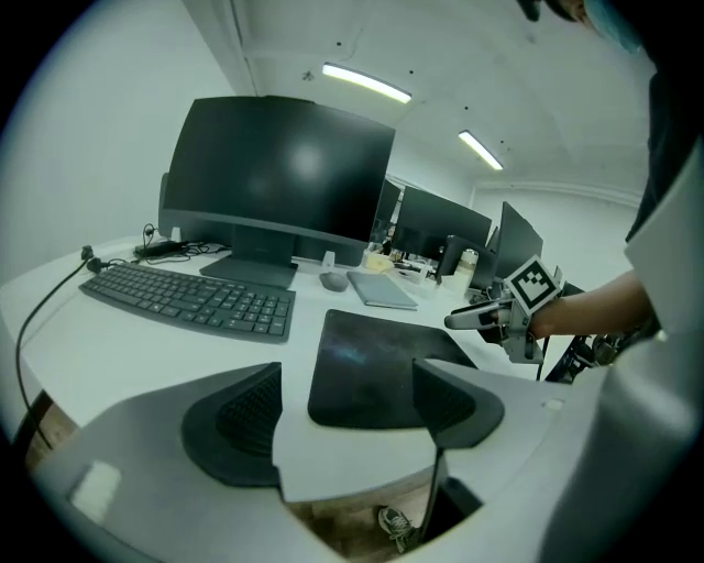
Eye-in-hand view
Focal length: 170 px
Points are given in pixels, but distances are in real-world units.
distance the spot at [385, 230] and the spot at [494, 189]
Answer: 4079 millimetres
Which is closest to the camera between the spot at [276, 344] and the spot at [306, 143]?
Answer: The spot at [276, 344] is nearer.
The spot at [265, 288] is how far from the camera?
Answer: Estimated at 278 millimetres.
From the camera, how far is the spot at [494, 189]?
Answer: About 2855 millimetres.
